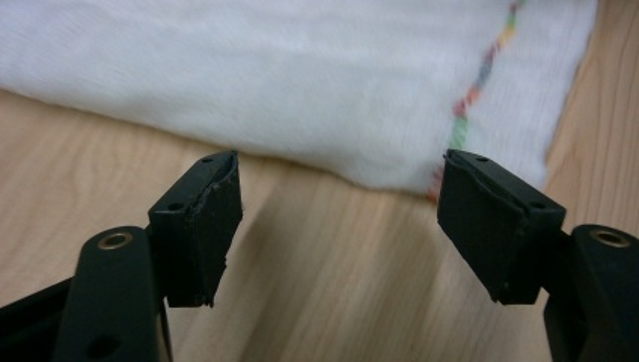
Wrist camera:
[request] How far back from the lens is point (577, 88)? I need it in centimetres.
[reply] Approx. 13.0 centimetres
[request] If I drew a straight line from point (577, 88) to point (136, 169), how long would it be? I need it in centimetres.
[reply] Approx. 17.3 centimetres
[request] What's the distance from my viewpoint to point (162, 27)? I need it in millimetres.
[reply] Approx. 138 millimetres
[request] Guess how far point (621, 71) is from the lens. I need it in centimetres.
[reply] Approx. 13.4 centimetres
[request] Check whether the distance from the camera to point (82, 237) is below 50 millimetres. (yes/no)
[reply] No
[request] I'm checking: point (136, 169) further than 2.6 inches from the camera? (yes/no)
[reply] Yes
